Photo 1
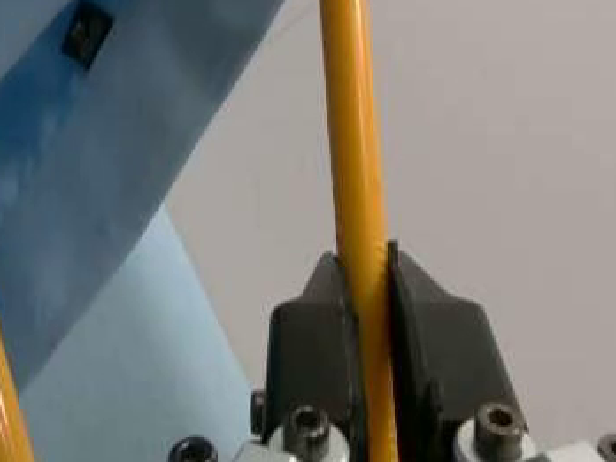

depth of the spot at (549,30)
59.7 centimeters
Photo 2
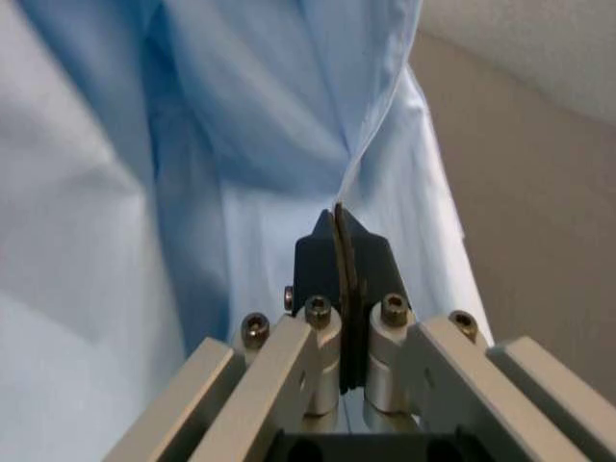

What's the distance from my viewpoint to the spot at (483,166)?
28.1 centimeters
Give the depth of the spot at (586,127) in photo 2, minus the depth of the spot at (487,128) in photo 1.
-24.7 centimeters
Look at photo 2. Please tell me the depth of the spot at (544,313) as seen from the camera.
21.3 centimeters
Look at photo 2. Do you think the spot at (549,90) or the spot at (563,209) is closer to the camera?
the spot at (563,209)
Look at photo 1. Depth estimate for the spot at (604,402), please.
54.4 centimeters
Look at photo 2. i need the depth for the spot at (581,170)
29.4 centimeters
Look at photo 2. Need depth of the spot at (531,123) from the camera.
31.9 centimeters
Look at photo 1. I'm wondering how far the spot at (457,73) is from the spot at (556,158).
11.8 centimeters
